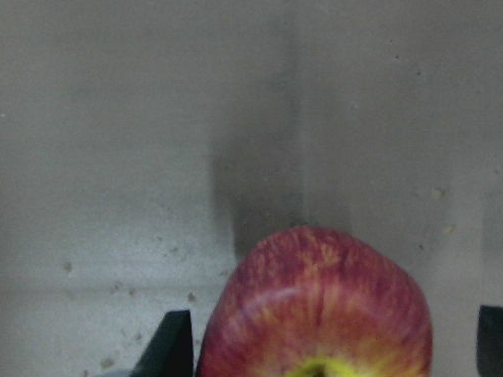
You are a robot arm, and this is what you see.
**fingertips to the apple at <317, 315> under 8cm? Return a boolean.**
True

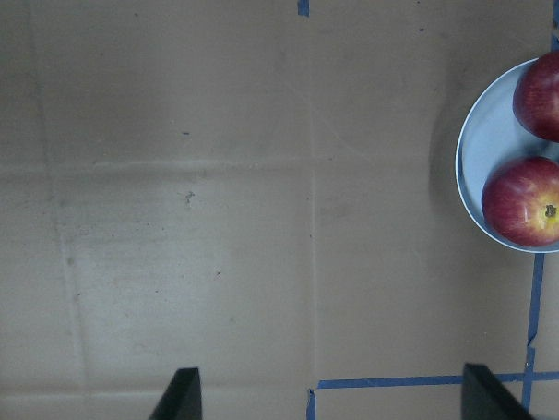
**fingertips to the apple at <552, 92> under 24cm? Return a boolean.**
False

